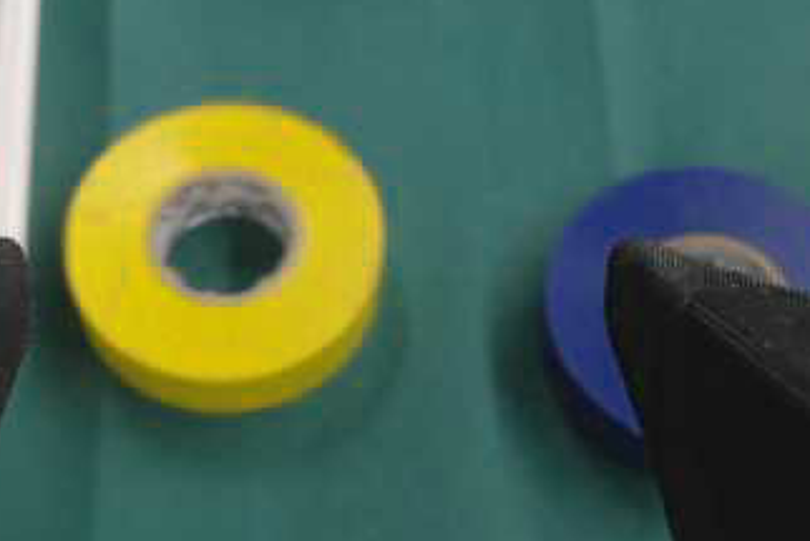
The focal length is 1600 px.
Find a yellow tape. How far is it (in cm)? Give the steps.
Location: (217, 353)
Edge pixels: (66, 257), (383, 257)
Size in pixels = 383 − 66 = 317 px
Actual size ≈ 7.4 cm
Depth = focal length × actual size / size in pixels = 1600 × 7.4 / 317 = 37.4 cm
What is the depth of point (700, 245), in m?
0.378
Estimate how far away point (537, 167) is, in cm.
40.7
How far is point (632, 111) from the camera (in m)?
0.416
